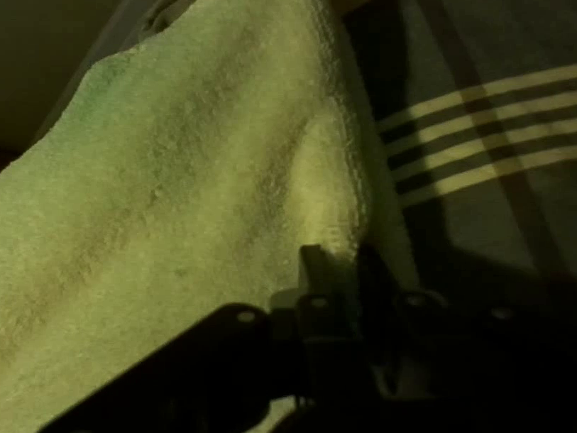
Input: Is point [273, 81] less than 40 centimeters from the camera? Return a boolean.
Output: true
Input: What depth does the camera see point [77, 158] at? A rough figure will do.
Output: ~21 centimeters
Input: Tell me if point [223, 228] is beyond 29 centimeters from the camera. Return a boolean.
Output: false
